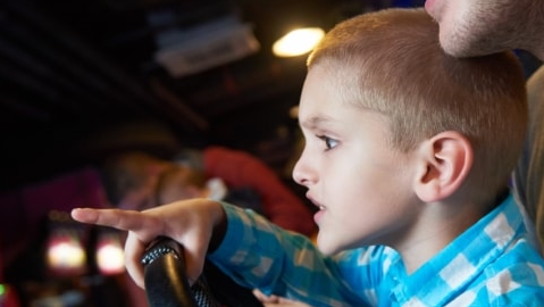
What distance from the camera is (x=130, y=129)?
6.11 metres

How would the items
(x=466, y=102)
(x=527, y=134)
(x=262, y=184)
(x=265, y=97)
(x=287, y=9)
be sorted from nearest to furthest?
(x=466, y=102) < (x=527, y=134) < (x=262, y=184) < (x=287, y=9) < (x=265, y=97)

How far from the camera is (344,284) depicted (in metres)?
1.31

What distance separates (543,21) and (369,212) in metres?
0.39

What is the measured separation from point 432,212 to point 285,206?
2616 mm

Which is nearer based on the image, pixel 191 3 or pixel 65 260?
pixel 191 3

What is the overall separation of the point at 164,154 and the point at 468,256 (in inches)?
214

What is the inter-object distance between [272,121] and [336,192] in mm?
7007

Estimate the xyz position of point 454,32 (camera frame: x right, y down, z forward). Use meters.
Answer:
(0.26, -0.17, 0.94)

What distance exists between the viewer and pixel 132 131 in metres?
6.10

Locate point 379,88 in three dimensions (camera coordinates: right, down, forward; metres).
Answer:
(0.17, -0.10, 1.03)

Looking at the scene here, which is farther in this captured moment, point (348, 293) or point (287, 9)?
point (287, 9)

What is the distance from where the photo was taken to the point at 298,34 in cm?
460

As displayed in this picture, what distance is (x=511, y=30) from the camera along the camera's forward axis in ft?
3.01

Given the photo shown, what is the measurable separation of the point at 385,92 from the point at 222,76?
5666 mm

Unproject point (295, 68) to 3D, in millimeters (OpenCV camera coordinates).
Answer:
(240, -819, 6563)

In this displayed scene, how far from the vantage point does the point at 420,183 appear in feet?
3.35

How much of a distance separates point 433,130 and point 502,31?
0.19 meters

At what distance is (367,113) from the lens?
1.04 m

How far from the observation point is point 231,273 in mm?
1102

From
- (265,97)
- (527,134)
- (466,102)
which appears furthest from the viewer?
(265,97)

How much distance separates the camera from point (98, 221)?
0.91 m

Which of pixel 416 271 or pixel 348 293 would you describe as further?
pixel 348 293
